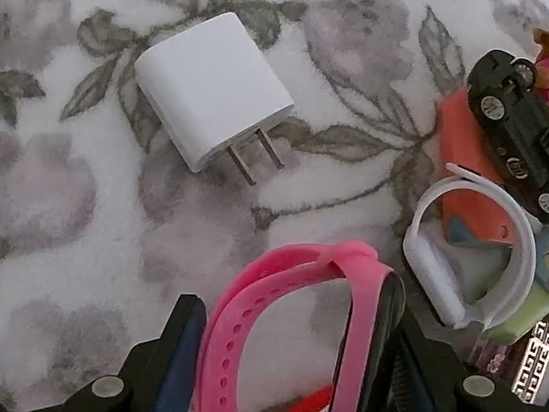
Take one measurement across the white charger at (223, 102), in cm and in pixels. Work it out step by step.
True span ≈ 4.1 cm
Edges: (169, 135), (273, 72)
Span in pixels = √((273 - 169)² + (135 - 72)²) = 122 px
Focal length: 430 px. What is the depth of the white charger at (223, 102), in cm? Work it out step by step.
Depth = focal length · true span / span in pixels = 430 · 4.1 / 122 = 14.5 cm
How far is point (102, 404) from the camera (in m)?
0.07
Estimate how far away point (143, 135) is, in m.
0.15
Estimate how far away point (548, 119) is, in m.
0.15
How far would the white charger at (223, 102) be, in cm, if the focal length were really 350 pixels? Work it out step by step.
Depth = focal length · true span / span in pixels = 350 · 4.1 / 122 = 11.8 cm
